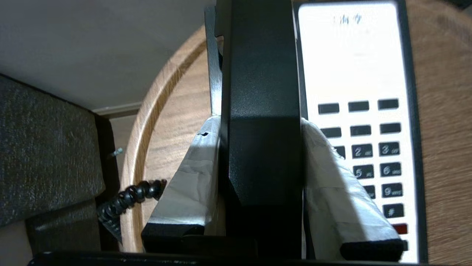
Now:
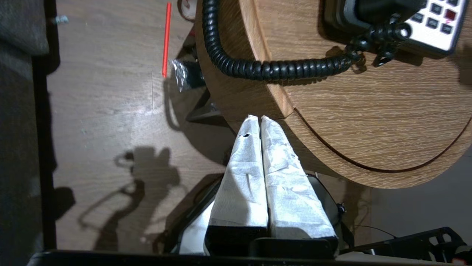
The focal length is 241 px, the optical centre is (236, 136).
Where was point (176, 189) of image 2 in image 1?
out of view
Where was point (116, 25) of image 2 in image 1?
hidden
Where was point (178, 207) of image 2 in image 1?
out of view
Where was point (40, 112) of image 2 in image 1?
hidden
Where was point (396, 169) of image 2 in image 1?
out of view
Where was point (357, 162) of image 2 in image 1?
out of view
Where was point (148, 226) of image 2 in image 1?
out of view
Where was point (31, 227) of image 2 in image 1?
out of view
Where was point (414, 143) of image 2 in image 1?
out of view
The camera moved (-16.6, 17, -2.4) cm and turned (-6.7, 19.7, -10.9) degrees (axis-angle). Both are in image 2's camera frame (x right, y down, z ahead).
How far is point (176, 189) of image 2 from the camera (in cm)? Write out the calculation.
Match in image 1: out of view, so can't triangulate
Depth ≈ 85.0 cm
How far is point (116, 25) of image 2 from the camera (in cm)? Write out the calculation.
Match in image 1: hidden, so can't triangulate
Depth ≈ 79.1 cm
